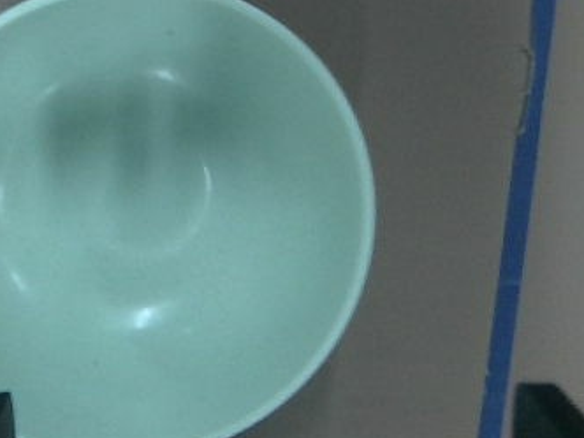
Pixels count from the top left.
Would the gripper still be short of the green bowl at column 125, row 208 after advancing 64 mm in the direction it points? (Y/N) Y
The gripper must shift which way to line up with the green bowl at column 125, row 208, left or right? left
